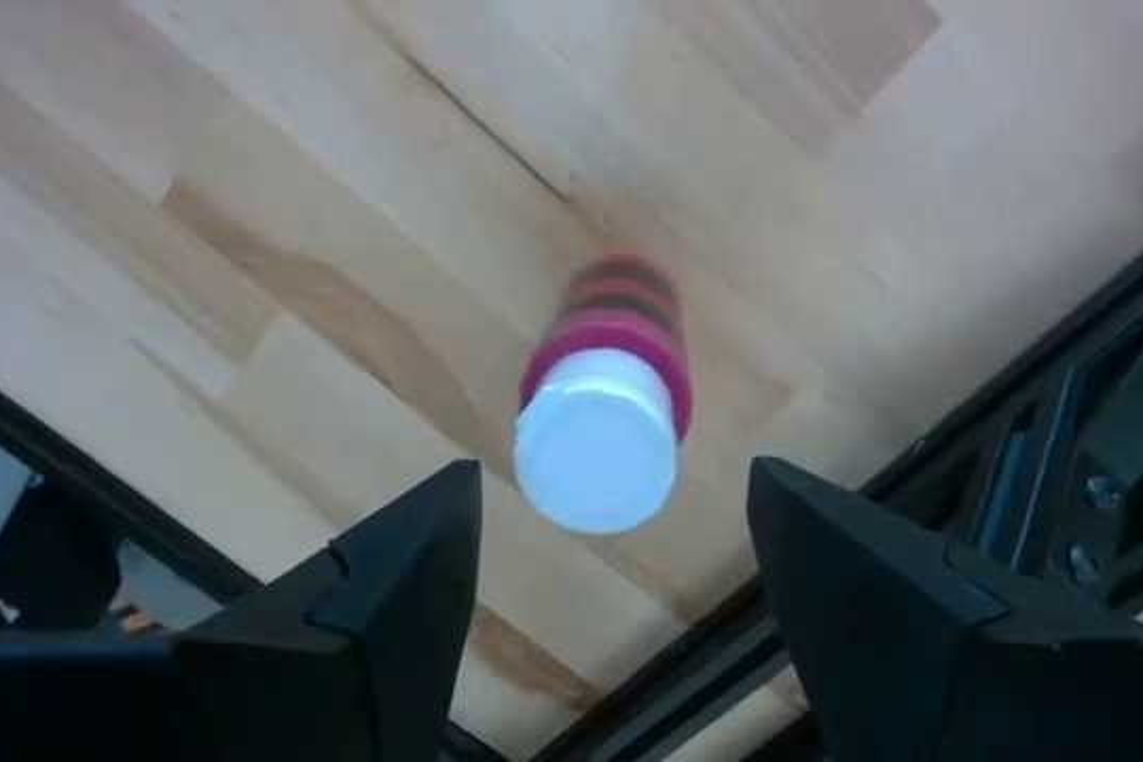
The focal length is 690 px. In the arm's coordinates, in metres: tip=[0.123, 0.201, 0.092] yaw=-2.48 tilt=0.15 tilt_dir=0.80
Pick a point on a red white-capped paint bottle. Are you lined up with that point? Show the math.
Red white-capped paint bottle: pixel (606, 403)
Going straight down, the gripper lands at: (634, 480)
Error right in the picture ~ -0.005 m
Error up in the picture ~ 0.011 m
Picture right, in the arm's axes = (cos(yaw), sin(yaw)) = (cos(-2.48), sin(-2.48)) = (-0.789, -0.614)
Picture up, in the arm's axes = (-sin(yaw), cos(yaw)) = (0.614, -0.789)
Move = error right * picture right + error up * picture up = -0.005 * (-0.789, -0.614) + 0.011 * (0.614, -0.789) = (0.011, -0.006) m
Target = tip + move = (0.123, 0.201) + (0.011, -0.006) = (0.134, 0.195) m
Distance to move = sqrt(0.011**2 + (-0.006)**2) = 0.013 m
Lined up (within 0.02 m)? 0.013 < 0.02, so yes
